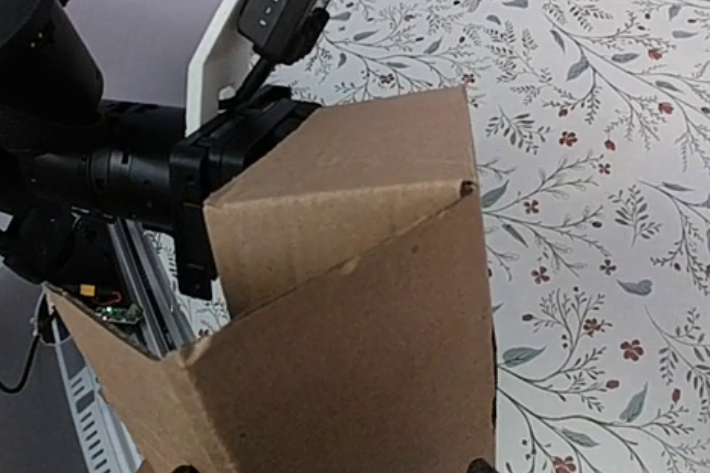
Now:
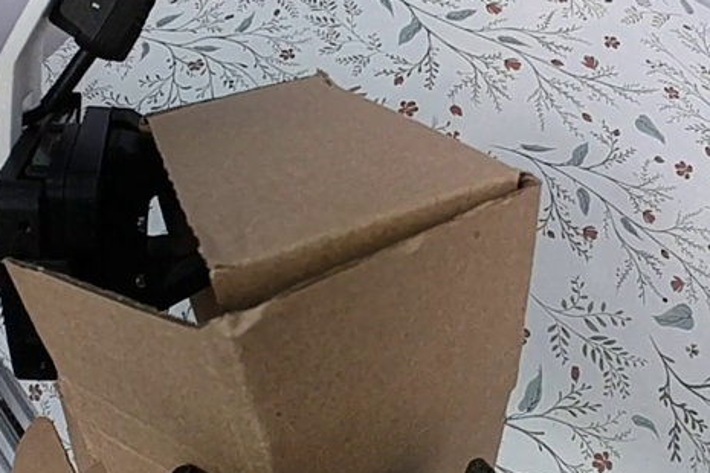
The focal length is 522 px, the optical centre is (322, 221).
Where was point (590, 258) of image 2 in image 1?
[708, 293]
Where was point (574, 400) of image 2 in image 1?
[671, 420]
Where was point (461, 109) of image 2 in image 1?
[615, 144]
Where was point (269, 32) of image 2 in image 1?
[454, 57]
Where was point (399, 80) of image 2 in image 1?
[563, 112]
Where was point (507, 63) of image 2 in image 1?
[661, 106]
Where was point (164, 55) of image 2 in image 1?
[359, 67]
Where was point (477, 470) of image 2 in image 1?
on the gripper
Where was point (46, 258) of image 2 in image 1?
moved
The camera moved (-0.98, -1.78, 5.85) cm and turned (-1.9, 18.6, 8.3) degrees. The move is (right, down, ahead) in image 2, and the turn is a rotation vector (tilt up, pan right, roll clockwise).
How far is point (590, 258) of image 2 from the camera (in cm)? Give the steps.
Match in image 1: (708, 293)
Lens distortion: too large to triangulate
Depth ≈ 33.4 cm
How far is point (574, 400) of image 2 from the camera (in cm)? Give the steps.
Match in image 1: (671, 420)
Lens distortion: too large to triangulate
Depth ≈ 29.6 cm
